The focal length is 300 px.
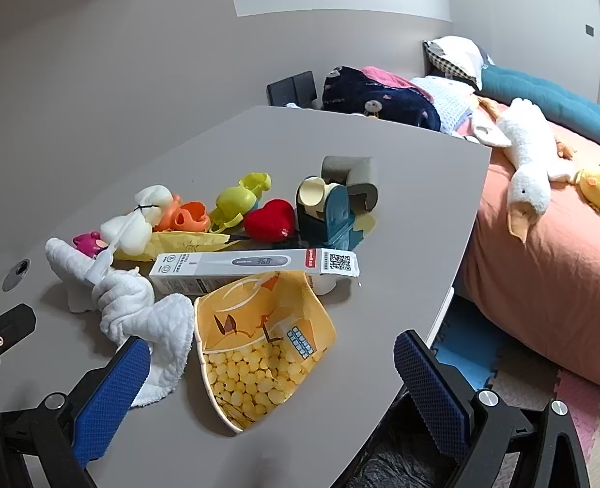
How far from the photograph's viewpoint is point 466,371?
2.686 ft

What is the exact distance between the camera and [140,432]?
148mm

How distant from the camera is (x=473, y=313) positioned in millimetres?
970

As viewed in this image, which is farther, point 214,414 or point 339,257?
point 339,257

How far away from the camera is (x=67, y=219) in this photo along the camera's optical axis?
0.375 meters

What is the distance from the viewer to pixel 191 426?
15.4 centimetres

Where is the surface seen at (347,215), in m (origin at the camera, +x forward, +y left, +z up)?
(0.277, -0.045, 0.026)

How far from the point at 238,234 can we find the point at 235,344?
5.47 inches

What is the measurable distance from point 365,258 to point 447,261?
0.240 ft

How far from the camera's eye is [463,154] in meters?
0.365

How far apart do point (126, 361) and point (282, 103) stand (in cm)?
70.2

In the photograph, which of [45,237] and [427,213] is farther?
[45,237]

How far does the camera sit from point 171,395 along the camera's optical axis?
0.170m

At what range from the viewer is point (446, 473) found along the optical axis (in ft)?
1.854

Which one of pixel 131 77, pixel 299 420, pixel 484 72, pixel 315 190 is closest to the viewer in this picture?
pixel 299 420

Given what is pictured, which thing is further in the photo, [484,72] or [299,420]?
[484,72]

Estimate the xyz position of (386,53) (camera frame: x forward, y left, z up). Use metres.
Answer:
(1.036, -0.385, 0.804)

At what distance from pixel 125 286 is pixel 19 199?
323mm

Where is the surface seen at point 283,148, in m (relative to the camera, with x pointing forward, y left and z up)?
(0.426, 0.023, 0.142)

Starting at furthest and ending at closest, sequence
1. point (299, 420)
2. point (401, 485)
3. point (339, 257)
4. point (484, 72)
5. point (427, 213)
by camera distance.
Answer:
point (484, 72) → point (401, 485) → point (427, 213) → point (339, 257) → point (299, 420)

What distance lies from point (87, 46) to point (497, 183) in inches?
41.09

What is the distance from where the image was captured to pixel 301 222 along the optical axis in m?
0.271

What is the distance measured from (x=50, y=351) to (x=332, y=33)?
967 mm
